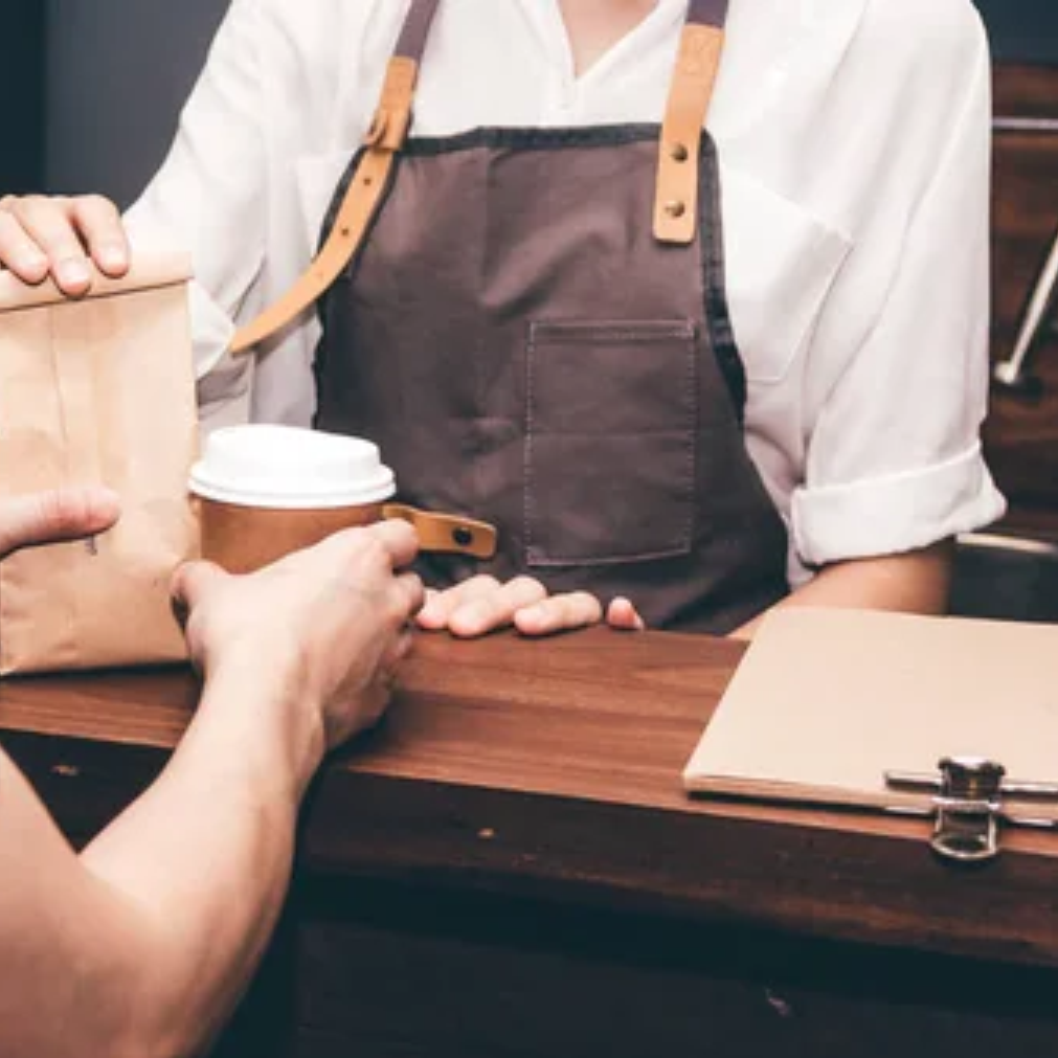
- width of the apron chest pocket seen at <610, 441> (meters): 0.1
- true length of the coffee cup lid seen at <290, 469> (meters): 0.1
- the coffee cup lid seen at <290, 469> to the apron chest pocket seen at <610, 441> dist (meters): 0.5
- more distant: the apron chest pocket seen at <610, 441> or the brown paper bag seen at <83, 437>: apron chest pocket
